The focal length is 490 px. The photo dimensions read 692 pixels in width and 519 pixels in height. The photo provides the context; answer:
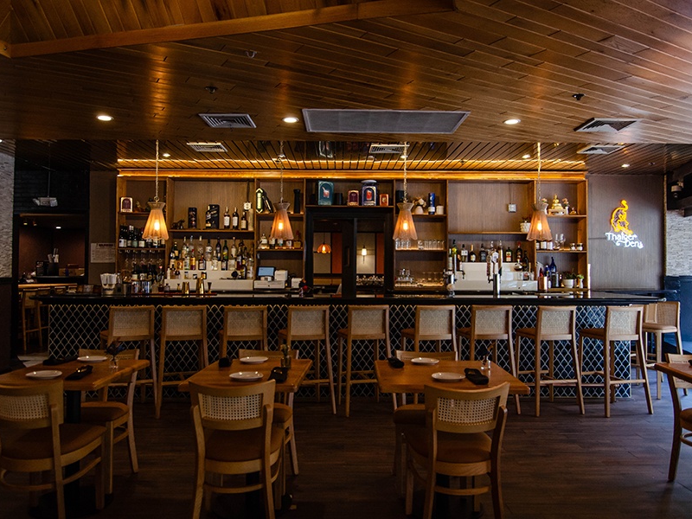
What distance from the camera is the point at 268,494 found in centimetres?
265

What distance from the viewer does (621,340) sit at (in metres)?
5.34

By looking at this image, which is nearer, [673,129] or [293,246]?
[673,129]

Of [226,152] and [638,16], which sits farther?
[226,152]

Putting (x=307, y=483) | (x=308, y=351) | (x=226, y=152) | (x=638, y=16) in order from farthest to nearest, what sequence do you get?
(x=226, y=152) → (x=308, y=351) → (x=307, y=483) → (x=638, y=16)

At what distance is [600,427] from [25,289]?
372 inches

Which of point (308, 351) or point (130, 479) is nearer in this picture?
point (130, 479)

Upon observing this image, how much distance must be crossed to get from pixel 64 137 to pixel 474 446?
541 centimetres

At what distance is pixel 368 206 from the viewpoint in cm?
838

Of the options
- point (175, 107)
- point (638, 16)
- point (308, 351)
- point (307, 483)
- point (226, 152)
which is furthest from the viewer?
point (226, 152)

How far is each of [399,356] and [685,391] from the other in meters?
4.49

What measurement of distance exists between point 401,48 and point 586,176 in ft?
21.8

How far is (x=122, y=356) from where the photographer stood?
154 inches

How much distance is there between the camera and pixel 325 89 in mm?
4065

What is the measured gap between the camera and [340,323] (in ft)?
18.4

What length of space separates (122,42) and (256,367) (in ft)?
7.75

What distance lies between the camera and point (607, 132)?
17.6 feet

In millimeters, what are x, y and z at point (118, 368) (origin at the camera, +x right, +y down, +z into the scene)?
(-1565, 751, 3344)

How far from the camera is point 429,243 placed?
8417mm

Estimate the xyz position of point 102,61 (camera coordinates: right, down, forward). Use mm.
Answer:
(-1744, -1416, 3488)

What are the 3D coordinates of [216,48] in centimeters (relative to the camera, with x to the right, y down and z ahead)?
(-87, -142, 329)

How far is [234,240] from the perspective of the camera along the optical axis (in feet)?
28.3

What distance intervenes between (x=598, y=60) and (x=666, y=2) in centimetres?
75
